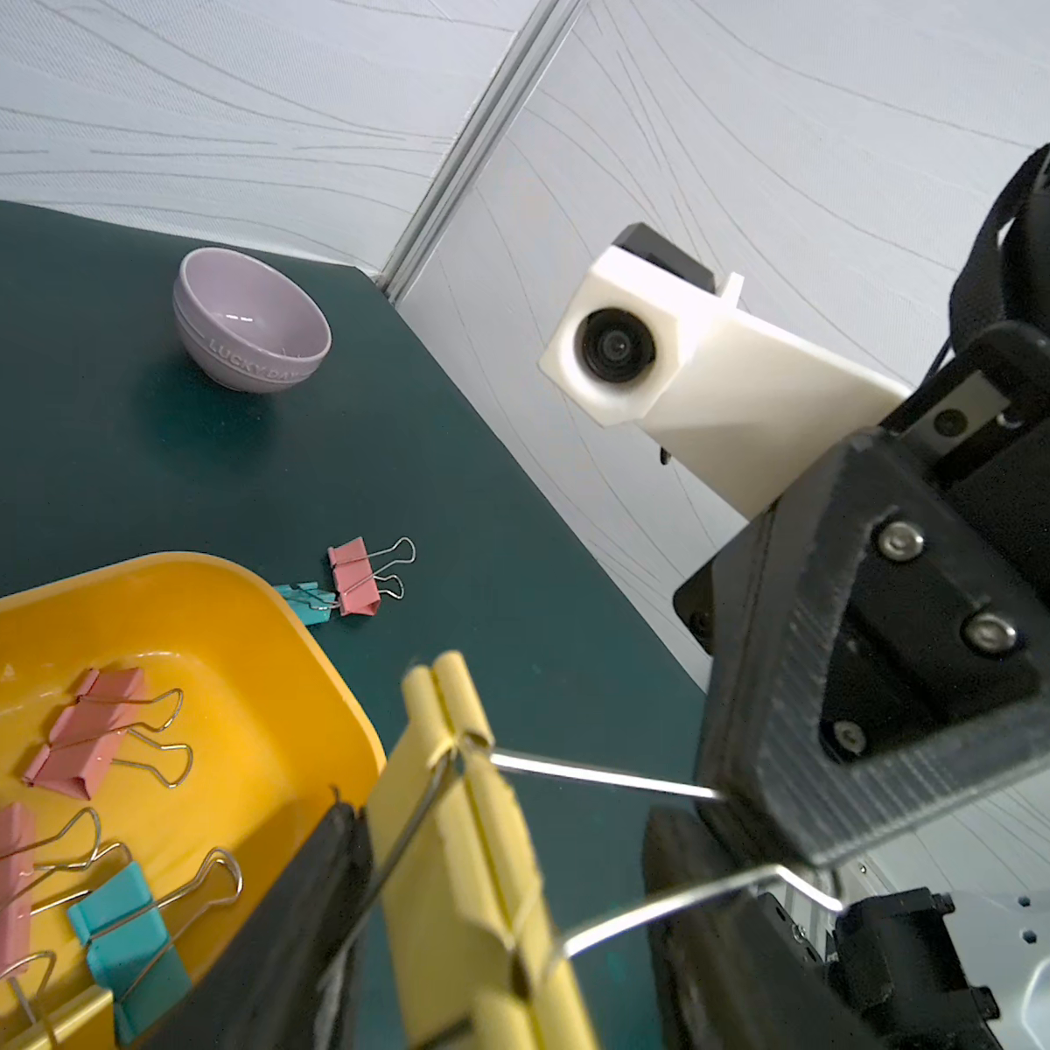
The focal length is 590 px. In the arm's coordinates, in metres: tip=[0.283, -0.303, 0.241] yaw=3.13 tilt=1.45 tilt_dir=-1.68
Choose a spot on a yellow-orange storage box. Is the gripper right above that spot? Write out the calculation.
Yellow-orange storage box: at (227, 619)
Going straight down, the gripper lands: below the image
Error right in the image ~ -0.042 m
Error up in the image ~ 0.163 m
Image right, in the arm's axes = (cos(yaw), sin(yaw)) = (cos(3.13), sin(3.13)) = (-1.000, 0.012)
Image up, in the arm's axes = (-sin(yaw), cos(yaw)) = (-0.012, -1.000)
Move = error right * image right + error up * image up = -0.042 * (-1.000, 0.012) + 0.163 * (-0.012, -1.000) = (0.040, -0.164) m
Target = tip + move = (0.283, -0.303) + (0.040, -0.164) = (0.323, -0.467) m
Length of the move = sqrt(0.040**2 + (-0.164)**2) = 0.169 m
Lined up (within 0.02 m)? 0.169 >= 0.02, so no
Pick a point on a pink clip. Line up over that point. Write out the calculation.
Pink clip: at (355, 577)
Going straight down, the gripper lands: below the image
Error right in the image ~ 0.023 m
Error up in the image ~ 0.261 m
Image right, in the arm's axes = (cos(yaw), sin(yaw)) = (cos(3.13), sin(3.13)) = (-1.000, 0.012)
Image up, in the arm's axes = (-sin(yaw), cos(yaw)) = (-0.012, -1.000)
Move = error right * image right + error up * image up = 0.023 * (-1.000, 0.012) + 0.261 * (-0.012, -1.000) = (-0.026, -0.261) m
Target = tip + move = (0.283, -0.303) + (-0.026, -0.261) = (0.257, -0.564) m
Length of the move = sqrt((-0.026)**2 + (-0.261)**2) = 0.262 m
Lined up already (within 0.02 m)? 0.262 >= 0.02, so no
